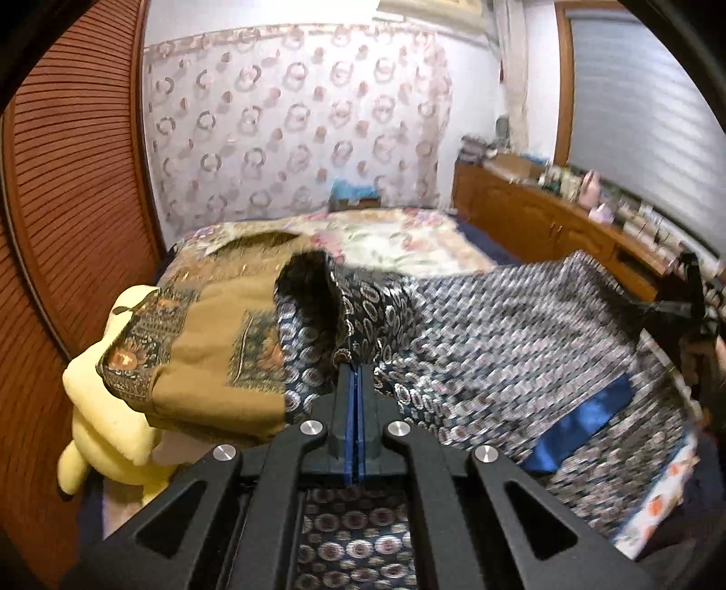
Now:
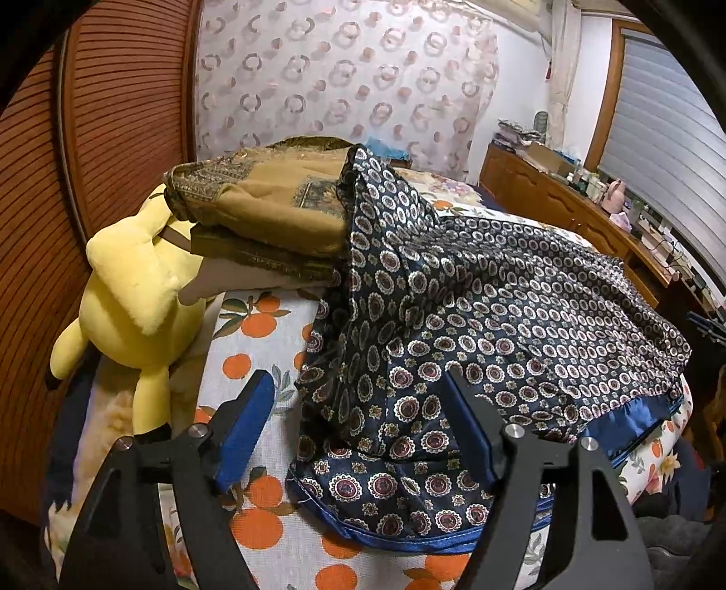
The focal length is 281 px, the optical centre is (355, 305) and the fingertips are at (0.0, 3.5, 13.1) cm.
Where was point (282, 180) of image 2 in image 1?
[218, 330]
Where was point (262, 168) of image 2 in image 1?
[197, 310]
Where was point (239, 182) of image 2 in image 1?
[173, 346]
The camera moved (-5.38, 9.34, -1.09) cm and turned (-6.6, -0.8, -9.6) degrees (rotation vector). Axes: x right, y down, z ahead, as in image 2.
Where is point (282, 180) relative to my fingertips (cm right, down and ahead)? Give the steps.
Match in image 1: (218, 330)
Lens distortion: too large to triangulate
Depth: about 23.7 cm
Right of the camera: about -6.8 cm
Down from the camera: about -11.7 cm
Offset = (right, down, depth) - fingertips = (-6.8, -11.7, 23.7) - (0.0, 3.5, 13.1) = (-6.8, -15.2, 10.6) cm
Would closing now pinch that exact spot? no
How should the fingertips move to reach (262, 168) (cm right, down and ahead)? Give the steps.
Match in image 1: (197, 310)
Lens distortion: too large to triangulate
Depth: about 25.1 cm
Right of the camera: about -9.5 cm
Down from the camera: about -14.1 cm
Offset = (right, down, depth) - fingertips = (-9.5, -14.1, 25.1) - (0.0, 3.5, 13.1) = (-9.5, -17.6, 12.0) cm
Would closing now pinch that exact spot? no
